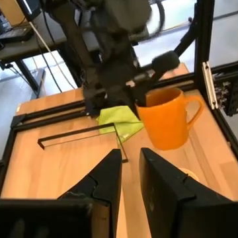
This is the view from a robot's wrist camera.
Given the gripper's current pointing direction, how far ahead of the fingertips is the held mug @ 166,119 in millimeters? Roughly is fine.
Approx. 287 mm
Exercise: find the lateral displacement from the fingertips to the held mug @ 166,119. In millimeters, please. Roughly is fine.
Right 92 mm
